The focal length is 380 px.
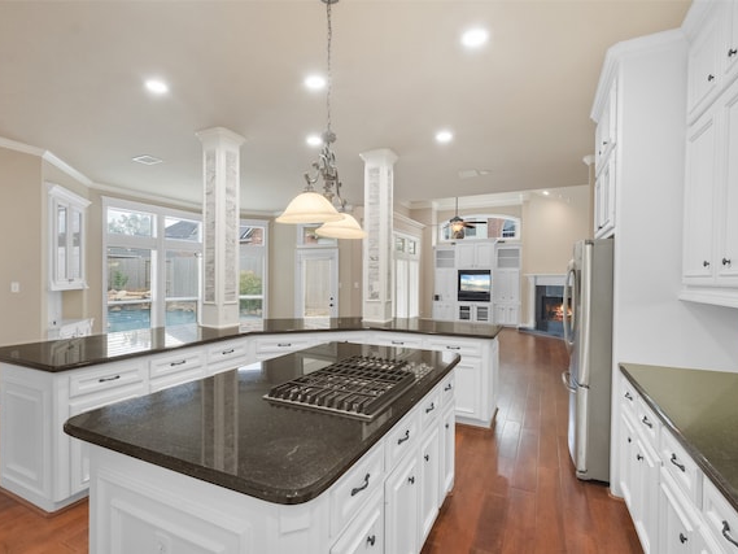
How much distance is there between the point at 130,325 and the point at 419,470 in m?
6.37

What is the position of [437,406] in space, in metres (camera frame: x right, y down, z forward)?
(0.37, 0.71, 2.06)

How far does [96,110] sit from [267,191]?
10.7ft

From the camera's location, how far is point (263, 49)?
95.1 inches

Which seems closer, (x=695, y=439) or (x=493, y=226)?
(x=695, y=439)

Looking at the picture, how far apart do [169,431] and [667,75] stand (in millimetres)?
3183

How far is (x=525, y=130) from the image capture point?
3.73 metres

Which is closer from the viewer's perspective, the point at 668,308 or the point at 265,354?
the point at 668,308

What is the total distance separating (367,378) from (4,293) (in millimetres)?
4502

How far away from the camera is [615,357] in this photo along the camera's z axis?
96.4 inches

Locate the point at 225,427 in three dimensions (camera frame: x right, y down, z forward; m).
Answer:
(-0.49, 0.51, 1.26)

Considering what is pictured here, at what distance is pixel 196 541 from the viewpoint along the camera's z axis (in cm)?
105

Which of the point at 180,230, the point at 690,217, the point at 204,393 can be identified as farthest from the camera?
the point at 180,230

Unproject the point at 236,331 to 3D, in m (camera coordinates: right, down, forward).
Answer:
(-1.27, 0.52, 3.55)

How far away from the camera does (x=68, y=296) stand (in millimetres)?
5206

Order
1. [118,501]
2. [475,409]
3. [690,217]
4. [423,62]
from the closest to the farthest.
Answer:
1. [118,501]
2. [690,217]
3. [423,62]
4. [475,409]

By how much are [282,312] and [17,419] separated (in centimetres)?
625

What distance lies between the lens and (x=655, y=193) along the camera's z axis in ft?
7.63

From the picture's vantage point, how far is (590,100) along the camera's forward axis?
10.1 feet

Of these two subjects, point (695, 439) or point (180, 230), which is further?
point (180, 230)

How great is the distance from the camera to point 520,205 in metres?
10.3

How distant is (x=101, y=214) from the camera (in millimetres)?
5848

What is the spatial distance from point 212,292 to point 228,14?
241cm
